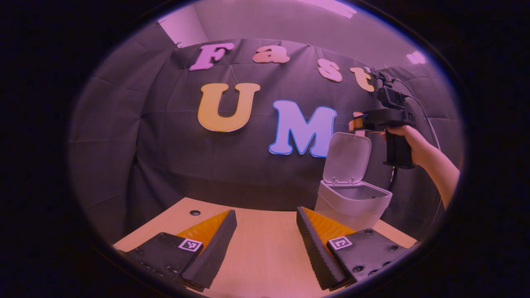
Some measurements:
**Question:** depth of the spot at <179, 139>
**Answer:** About 0.630 m

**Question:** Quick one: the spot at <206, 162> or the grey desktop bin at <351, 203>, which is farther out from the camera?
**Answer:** The spot at <206, 162>

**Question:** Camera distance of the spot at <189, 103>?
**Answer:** About 0.632 m

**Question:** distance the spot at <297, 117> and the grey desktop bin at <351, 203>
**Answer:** About 0.592 m

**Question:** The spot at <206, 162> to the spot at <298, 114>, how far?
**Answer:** About 0.600 m

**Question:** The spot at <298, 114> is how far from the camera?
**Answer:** About 0.717 m

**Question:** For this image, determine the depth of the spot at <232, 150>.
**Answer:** About 0.686 m

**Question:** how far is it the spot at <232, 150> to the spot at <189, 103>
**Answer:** About 0.413 m

